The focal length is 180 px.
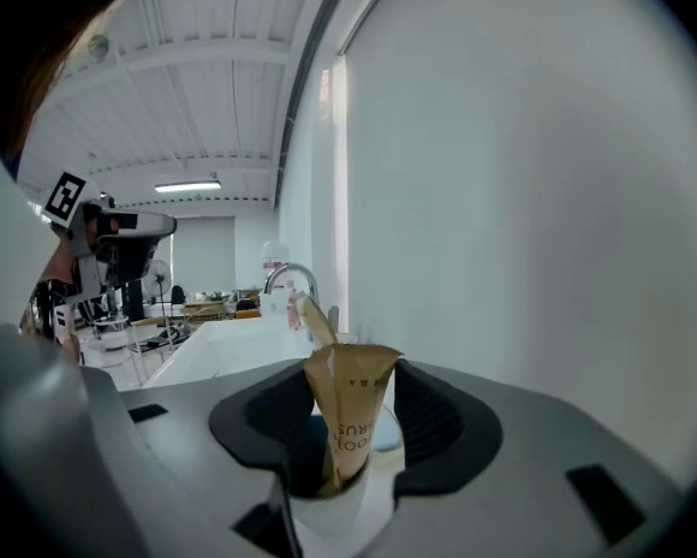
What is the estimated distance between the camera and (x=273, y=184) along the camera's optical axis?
331.2cm

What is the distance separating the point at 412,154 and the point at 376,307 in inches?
19.70

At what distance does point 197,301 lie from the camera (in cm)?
394.4

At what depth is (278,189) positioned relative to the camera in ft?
12.243

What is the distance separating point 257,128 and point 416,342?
306.7 cm

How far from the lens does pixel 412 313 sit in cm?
47.3

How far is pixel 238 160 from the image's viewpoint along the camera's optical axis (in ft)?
8.394

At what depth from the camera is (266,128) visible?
1954 mm

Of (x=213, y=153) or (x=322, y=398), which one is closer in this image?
(x=322, y=398)

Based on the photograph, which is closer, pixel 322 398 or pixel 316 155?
pixel 322 398

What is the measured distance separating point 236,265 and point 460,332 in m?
5.387

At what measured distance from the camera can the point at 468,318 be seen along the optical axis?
1.060 feet

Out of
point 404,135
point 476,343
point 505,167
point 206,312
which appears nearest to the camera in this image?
point 505,167

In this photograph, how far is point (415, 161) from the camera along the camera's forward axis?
0.423 metres

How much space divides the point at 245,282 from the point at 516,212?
541.3 centimetres

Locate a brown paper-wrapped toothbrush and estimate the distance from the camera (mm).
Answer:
[353,413], 95 mm

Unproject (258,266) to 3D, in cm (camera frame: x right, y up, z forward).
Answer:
(-247.2, 33.1, 472.7)

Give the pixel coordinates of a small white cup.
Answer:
(325, 508)

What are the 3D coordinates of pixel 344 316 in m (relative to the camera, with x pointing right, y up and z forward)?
(-0.021, -0.186, 0.883)
